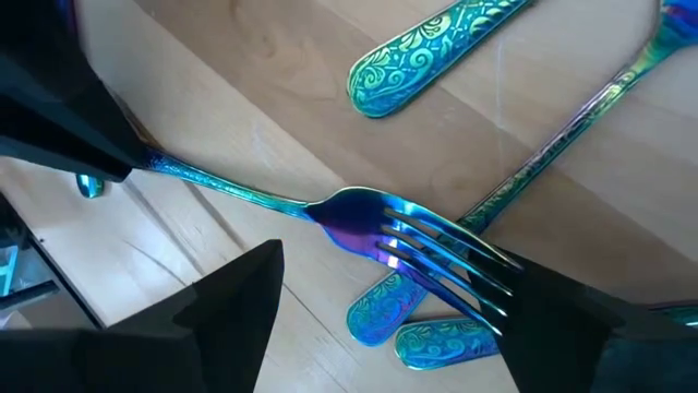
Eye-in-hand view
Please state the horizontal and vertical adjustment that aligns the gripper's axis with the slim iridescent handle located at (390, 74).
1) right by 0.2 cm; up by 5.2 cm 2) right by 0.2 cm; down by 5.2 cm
1

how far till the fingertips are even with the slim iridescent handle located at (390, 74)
1.3 cm

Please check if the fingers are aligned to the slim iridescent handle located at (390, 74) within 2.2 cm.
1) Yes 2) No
2

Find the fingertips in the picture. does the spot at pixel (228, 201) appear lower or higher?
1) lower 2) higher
2

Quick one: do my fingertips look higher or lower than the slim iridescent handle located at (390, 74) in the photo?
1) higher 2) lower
2

